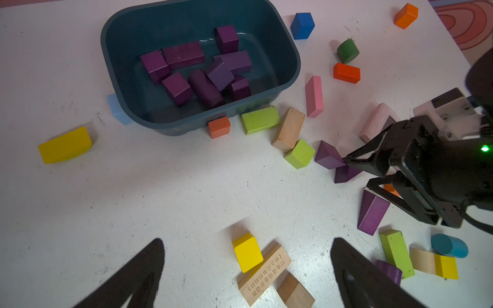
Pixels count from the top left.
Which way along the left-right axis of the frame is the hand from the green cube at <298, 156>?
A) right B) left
B)
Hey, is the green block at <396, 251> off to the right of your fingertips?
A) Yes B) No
A)
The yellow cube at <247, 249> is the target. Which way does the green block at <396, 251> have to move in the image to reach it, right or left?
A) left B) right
A)
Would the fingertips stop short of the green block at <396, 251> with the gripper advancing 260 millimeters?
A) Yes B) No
B)
